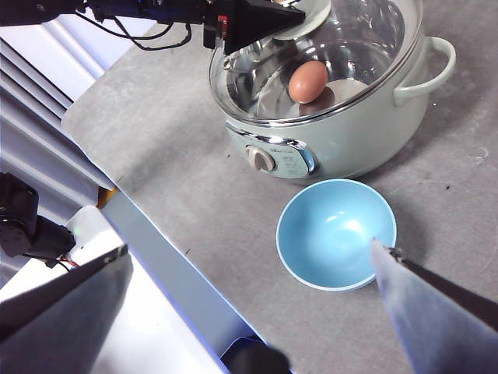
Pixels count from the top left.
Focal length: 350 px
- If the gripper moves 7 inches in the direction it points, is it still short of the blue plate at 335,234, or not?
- yes
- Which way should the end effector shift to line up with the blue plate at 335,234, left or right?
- That's right.
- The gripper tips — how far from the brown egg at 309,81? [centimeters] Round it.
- Close to 34 centimeters.
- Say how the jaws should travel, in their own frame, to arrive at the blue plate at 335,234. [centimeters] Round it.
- In the end effector's own frame, reaching the blue plate at 335,234 takes a move of 9 centimeters right, 12 centimeters down and 24 centimeters forward.
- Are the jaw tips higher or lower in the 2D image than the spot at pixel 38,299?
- The jaw tips are higher in the 2D image.
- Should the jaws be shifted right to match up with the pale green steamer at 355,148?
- yes
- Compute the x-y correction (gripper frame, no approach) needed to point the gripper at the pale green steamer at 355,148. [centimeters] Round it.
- The gripper should go 10 centimeters right and 2 centimeters down.
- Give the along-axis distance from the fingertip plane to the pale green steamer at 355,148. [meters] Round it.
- About 0.24 meters.
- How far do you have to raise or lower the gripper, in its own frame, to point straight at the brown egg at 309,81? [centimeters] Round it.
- The up/down offset of the brown egg at 309,81 from the tool axis, in the gripper's frame, is 4 centimeters up.
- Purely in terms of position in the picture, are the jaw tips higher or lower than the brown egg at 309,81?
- In the picture, the jaw tips appear lower than the brown egg at 309,81.
